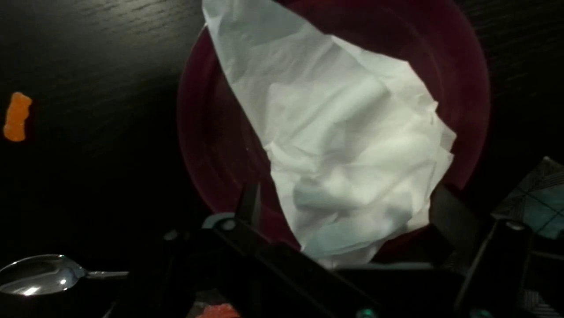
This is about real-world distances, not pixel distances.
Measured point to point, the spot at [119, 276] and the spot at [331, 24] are 9.3 inches apart.
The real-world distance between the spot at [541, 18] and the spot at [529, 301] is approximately 6.3 inches.
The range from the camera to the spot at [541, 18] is 7.5 inches.
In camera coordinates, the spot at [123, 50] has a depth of 8.0 inches.
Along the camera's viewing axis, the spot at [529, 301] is 6.5 inches out.
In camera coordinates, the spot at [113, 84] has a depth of 8.3 inches.
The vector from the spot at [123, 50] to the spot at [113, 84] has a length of 0.9 inches.
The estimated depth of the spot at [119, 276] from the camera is 9.8 inches.
